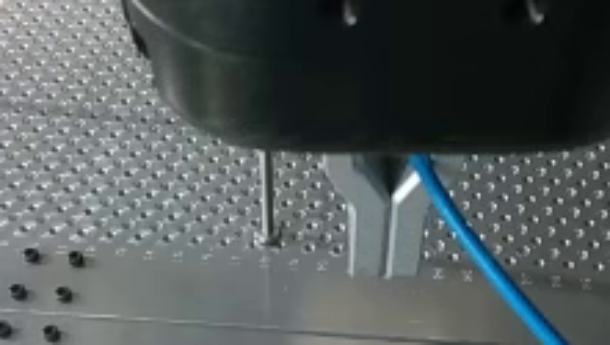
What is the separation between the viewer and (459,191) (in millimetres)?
625

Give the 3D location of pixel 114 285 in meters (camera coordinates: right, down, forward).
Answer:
(-0.127, 0.075, 0.558)

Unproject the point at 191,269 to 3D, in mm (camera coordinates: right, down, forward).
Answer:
(-77, 66, 569)

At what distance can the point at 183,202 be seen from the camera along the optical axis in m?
0.612

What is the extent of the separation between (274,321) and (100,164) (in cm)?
19.5

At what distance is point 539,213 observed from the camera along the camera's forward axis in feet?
2.000

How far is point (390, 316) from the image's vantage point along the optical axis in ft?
1.789

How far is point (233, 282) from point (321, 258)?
0.063 metres

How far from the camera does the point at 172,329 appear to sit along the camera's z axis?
0.534 m

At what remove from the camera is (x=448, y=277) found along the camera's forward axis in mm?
568

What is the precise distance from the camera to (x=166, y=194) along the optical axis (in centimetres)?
61.7

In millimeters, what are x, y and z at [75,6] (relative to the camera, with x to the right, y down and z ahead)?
(-208, -151, 776)

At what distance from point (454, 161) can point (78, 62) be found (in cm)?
32.7

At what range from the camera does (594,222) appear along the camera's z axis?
605mm

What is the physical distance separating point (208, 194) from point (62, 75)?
0.187 metres

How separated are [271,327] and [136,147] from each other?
0.196 m

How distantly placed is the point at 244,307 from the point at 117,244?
10.5 cm

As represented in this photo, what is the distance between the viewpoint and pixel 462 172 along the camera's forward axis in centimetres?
63.9
